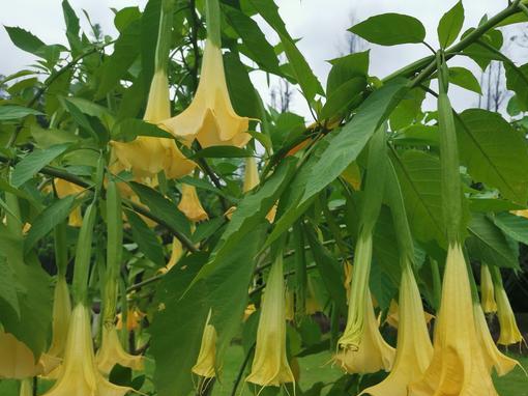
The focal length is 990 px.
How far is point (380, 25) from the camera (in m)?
1.031
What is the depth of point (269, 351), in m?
0.937
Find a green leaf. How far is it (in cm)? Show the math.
Pixel: (352, 137)
Opposite edges: (300, 202), (401, 80)
Size in the image = sqrt((401 - 300)**2 + (202 - 80)**2) = 158 px
True size ~ 13.4 cm
Depth = focal length * true size / size in the image = 990 * 13.4 / 158 = 84.0 cm
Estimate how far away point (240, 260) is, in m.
0.981
